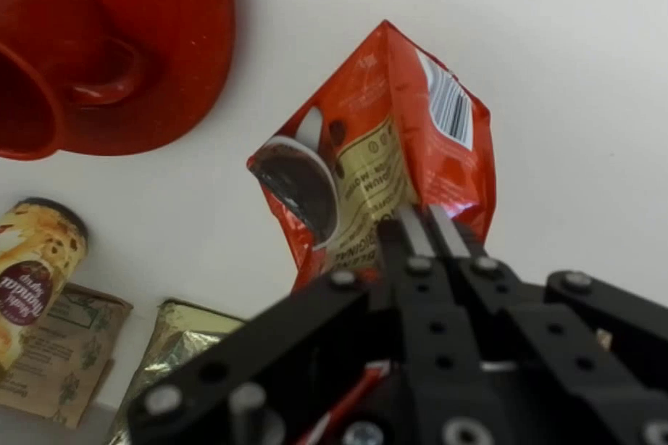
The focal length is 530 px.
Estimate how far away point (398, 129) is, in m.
0.171
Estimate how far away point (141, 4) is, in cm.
32.0
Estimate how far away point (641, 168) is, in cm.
33.2
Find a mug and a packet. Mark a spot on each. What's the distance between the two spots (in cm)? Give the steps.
Mug: pixel (21, 56), depth: about 26.6 cm
Packet: pixel (382, 145), depth: about 17.5 cm
Offset in the image plane: about 17.8 cm
Depth offset = 26.6 - 17.5 = 9.1 cm
Total distance = sqrt(offset in the image plane^2 + depth offset^2) = sqrt(17.8^2 + 9.1^2) = 20.0 cm
